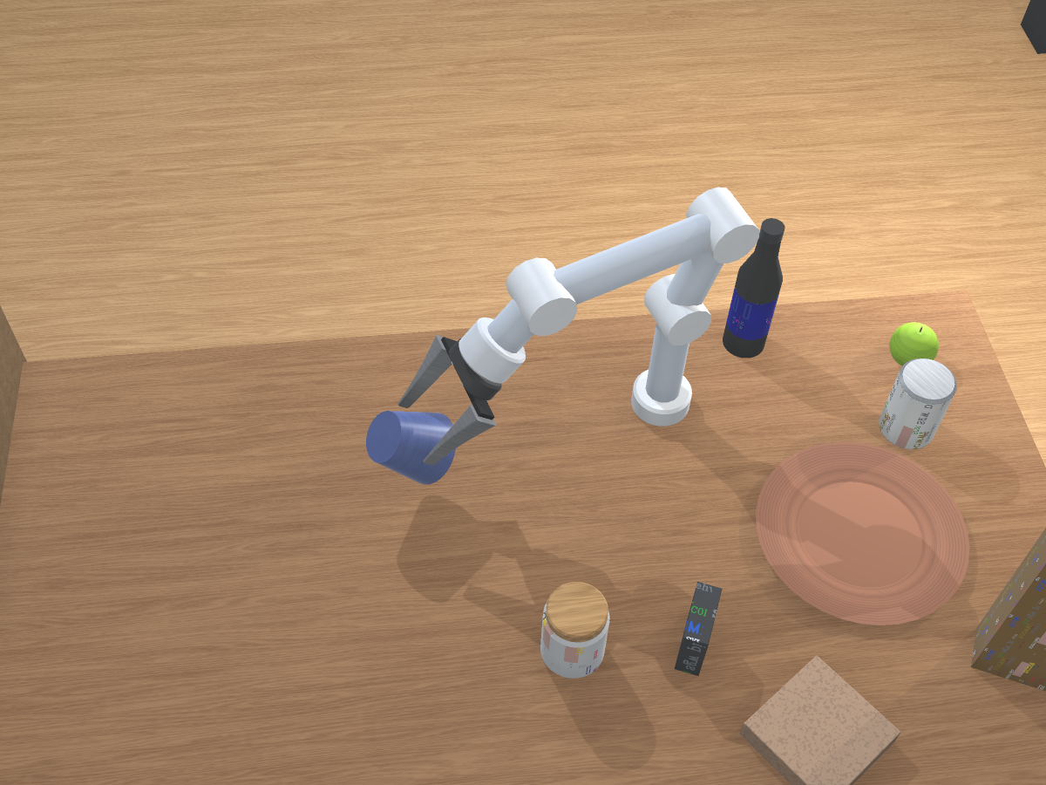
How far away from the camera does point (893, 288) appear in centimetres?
273.8

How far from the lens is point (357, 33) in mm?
3238

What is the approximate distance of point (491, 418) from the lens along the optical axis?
4.723 feet

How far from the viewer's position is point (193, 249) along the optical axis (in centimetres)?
276.1

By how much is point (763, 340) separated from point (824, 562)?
1.114 ft

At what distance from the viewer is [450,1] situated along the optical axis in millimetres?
3330

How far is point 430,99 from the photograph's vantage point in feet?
10.12

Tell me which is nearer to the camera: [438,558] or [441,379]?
[438,558]

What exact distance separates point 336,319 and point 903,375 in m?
1.38

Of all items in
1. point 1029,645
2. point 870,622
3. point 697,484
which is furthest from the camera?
point 697,484

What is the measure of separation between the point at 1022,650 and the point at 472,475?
69.2cm

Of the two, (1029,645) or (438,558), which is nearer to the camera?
(1029,645)

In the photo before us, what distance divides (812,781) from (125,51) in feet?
8.54

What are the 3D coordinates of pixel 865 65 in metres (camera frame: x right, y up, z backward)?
(0.883, 0.843, -3.204)

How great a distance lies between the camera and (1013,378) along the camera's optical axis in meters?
2.59

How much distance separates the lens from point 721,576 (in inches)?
60.56

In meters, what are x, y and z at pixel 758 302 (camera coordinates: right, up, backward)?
(0.315, 0.120, -1.655)

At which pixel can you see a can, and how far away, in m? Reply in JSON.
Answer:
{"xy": [917, 403], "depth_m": 1.582}

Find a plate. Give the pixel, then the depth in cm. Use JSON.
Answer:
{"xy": [862, 533], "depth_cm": 157.6}
